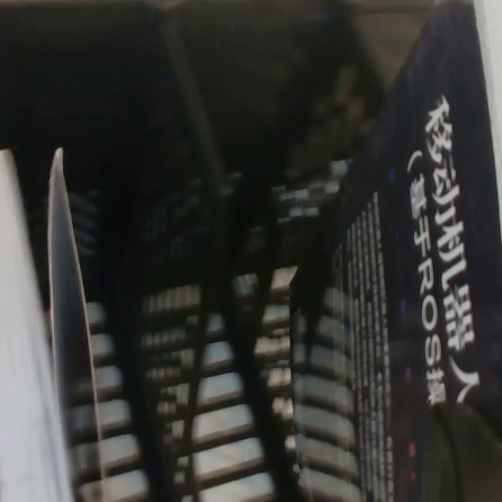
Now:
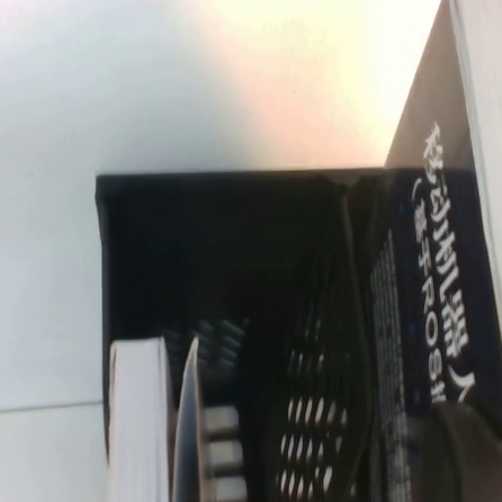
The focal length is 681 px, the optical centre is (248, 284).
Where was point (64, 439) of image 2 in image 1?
out of view
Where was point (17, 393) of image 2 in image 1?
out of view
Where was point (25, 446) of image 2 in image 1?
out of view
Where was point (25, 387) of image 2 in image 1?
out of view
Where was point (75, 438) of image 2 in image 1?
out of view
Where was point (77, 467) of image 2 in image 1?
out of view
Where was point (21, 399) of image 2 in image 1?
out of view
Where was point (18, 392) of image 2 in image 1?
out of view
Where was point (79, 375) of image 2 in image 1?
out of view
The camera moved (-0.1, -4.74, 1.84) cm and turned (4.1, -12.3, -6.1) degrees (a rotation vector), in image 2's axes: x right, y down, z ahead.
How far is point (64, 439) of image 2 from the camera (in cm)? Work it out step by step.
In image 1: out of view, so can't triangulate
Depth by eye ≈ 46.4 cm
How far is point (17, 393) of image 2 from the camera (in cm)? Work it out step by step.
In image 1: out of view, so can't triangulate
Depth by eye ≈ 47.2 cm
